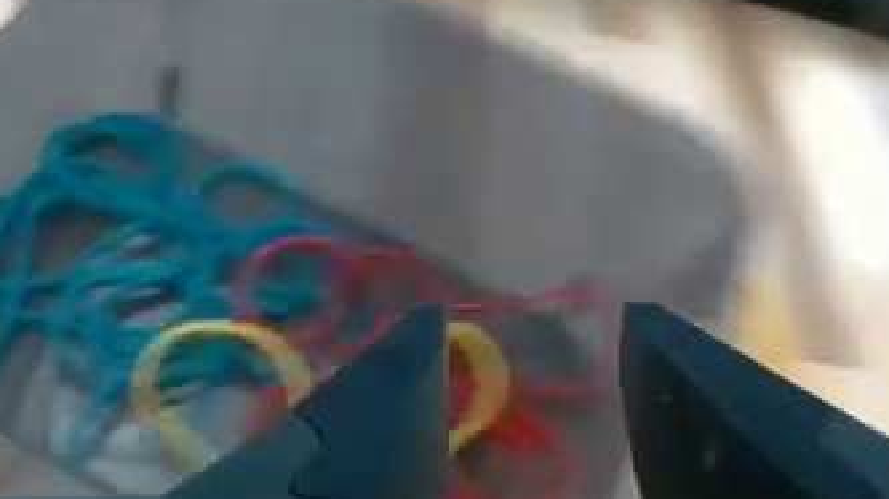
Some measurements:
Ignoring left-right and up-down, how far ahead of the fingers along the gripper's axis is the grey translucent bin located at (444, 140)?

14.6 cm

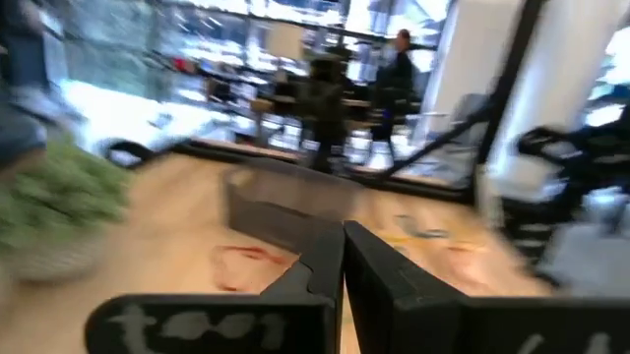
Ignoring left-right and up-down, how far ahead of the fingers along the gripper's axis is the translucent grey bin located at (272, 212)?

30.6 cm

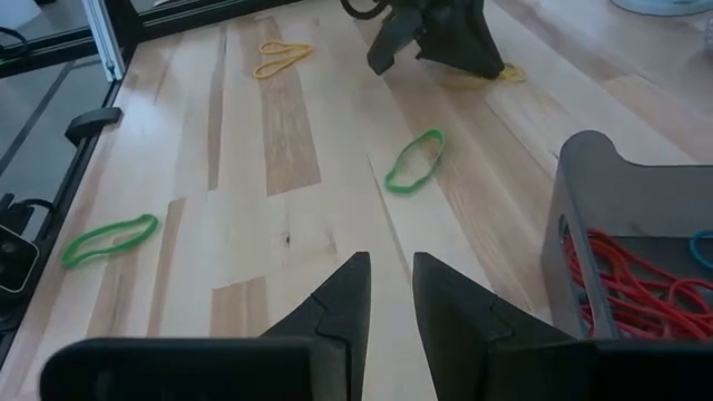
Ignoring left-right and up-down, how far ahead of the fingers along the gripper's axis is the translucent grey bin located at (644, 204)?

9.9 cm

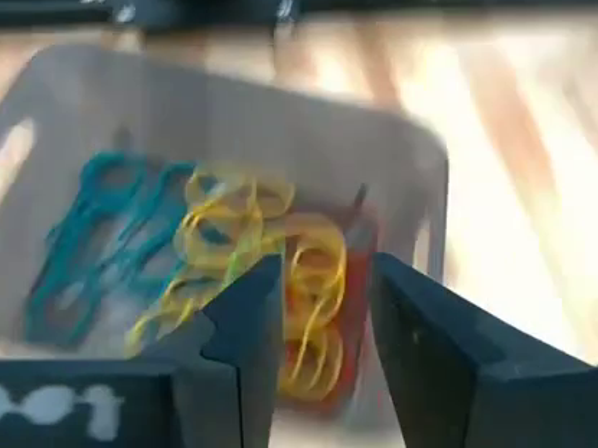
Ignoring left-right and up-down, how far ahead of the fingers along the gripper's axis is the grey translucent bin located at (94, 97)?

19.4 cm

